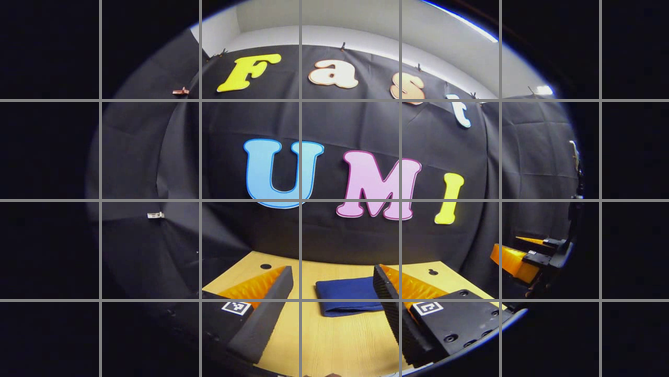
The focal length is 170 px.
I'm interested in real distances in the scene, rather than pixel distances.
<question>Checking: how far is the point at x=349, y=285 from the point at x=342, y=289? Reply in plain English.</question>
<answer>The Euclidean distance from the point at x=349, y=285 to the point at x=342, y=289 measures 45mm.</answer>
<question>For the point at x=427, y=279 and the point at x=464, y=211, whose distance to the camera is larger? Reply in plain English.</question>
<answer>Between the point at x=427, y=279 and the point at x=464, y=211, the one lying at greater depth is the point at x=464, y=211.</answer>
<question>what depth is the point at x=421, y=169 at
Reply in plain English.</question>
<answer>The point at x=421, y=169 appears at a camera distance of 712mm.</answer>
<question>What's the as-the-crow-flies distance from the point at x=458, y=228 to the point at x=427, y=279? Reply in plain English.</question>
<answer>Measured point to point, the point at x=458, y=228 and the point at x=427, y=279 are 396mm apart.</answer>
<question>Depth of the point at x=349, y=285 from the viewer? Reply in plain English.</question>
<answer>Measured from the camera, the point at x=349, y=285 is 577mm away.</answer>
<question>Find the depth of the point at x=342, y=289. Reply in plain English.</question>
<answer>Seen from the camera, the point at x=342, y=289 lies at a depth of 546mm.</answer>
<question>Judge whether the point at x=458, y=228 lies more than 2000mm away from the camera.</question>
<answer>no</answer>
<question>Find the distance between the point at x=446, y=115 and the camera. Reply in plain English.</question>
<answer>From where the picture was taken, the point at x=446, y=115 is about 715mm away.</answer>
